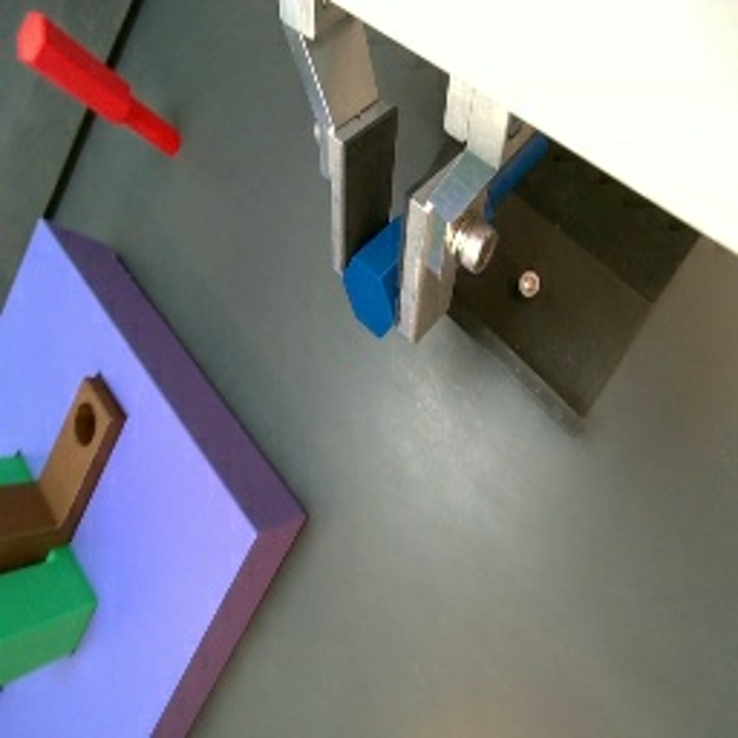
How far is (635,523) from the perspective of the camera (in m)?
0.20

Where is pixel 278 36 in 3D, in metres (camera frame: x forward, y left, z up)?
(0.300, 0.055, 0.169)

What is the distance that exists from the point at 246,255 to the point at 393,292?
0.17 metres

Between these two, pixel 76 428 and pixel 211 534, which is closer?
pixel 211 534

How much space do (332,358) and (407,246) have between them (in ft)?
0.48

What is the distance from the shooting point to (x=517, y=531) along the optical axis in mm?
224

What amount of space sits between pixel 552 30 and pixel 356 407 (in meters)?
0.21

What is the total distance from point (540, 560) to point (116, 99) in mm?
314

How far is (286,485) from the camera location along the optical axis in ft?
0.91

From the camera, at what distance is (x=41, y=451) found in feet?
0.94

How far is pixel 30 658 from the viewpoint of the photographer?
0.24m

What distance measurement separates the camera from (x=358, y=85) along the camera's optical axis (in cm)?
13.4

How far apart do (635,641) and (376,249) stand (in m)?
0.18

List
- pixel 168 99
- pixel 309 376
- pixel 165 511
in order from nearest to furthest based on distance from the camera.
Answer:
pixel 165 511 → pixel 309 376 → pixel 168 99

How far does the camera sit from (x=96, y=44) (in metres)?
0.35

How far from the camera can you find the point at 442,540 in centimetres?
23.8

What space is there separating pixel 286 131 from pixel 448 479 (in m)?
0.19

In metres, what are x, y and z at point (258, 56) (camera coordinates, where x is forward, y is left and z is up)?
(0.306, 0.070, 0.162)

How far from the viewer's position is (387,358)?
0.841 ft

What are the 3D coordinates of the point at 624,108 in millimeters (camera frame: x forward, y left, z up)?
(62, -36, 27)

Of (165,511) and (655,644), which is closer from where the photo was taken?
(655,644)

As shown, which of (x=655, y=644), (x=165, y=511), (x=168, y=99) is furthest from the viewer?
(x=168, y=99)

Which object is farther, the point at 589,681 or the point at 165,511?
the point at 165,511
